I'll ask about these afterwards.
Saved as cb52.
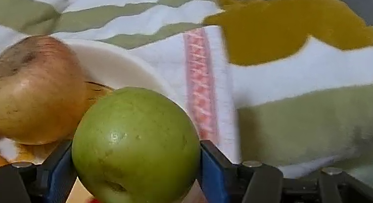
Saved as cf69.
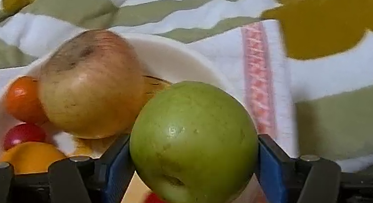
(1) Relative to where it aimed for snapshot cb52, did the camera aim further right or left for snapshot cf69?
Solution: left
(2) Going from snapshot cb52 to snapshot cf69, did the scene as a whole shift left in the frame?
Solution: no
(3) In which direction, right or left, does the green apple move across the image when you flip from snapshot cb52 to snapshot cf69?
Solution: right
